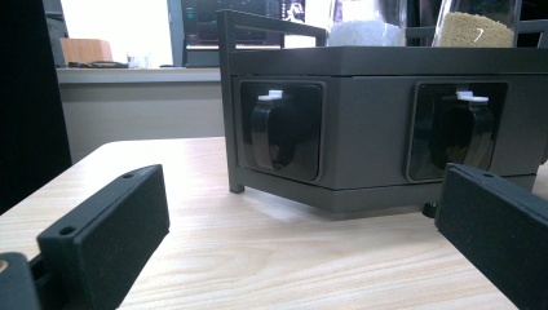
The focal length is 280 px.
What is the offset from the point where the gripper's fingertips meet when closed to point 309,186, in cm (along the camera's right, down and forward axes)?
(1.5, 1.4, 8.5)

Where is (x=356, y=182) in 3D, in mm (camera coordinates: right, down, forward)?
(55, 18, 190)

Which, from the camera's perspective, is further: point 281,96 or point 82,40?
point 82,40

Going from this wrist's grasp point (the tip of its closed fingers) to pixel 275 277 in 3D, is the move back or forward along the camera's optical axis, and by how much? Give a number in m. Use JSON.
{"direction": "forward", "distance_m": 0.036}

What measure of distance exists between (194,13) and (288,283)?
6.203ft

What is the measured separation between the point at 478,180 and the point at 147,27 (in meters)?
3.948

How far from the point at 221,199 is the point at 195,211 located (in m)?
0.027

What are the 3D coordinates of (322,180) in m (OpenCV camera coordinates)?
(0.033, 0.017, 0.191)

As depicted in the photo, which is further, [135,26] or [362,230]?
[135,26]

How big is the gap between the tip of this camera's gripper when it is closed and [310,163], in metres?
0.078

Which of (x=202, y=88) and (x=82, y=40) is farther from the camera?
(x=82, y=40)

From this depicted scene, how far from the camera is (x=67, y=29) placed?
3360mm

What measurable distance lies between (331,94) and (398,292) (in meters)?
0.114

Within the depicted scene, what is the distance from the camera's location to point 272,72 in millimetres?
195

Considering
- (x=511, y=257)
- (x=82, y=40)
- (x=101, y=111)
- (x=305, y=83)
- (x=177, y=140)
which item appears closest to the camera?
(x=511, y=257)

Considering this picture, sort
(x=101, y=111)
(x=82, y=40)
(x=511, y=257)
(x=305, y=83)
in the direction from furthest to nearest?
(x=82, y=40)
(x=101, y=111)
(x=305, y=83)
(x=511, y=257)

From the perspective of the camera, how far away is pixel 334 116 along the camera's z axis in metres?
0.174

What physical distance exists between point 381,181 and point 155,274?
15.2cm

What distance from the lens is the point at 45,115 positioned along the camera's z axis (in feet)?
3.443

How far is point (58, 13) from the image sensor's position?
3424 mm

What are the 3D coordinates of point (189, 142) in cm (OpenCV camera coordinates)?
(-12.8, -2.0, 42.4)

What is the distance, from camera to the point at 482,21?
211 millimetres

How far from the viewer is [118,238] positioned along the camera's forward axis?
66mm

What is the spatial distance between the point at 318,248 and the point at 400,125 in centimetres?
9.6

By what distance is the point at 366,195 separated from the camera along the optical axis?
0.636 feet

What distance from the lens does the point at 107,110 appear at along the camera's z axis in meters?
1.488

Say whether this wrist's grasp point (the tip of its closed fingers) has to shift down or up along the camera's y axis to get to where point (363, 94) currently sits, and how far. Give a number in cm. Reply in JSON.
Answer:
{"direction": "up", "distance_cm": 4.5}
